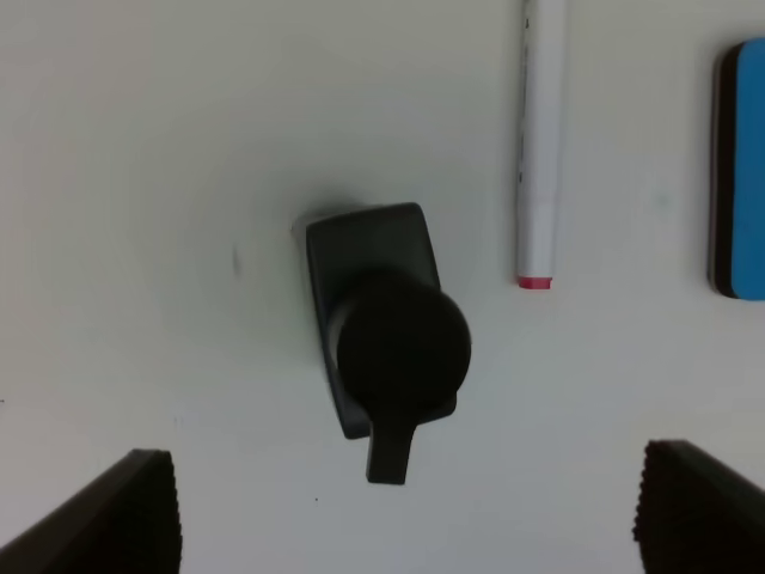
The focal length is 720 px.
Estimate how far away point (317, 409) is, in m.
0.328
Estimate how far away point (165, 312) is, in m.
0.313
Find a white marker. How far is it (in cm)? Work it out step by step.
Pixel: (545, 17)
Opposite edges: (519, 143), (560, 145)
Size in pixels = sqrt((560 - 519)**2 + (145 - 143)**2) = 41 px
True size ~ 1.9 cm
Distance from the camera = focal length * true size / size in pixels = 720 * 1.9 / 41 = 33.4 cm
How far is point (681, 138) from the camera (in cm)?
33.9
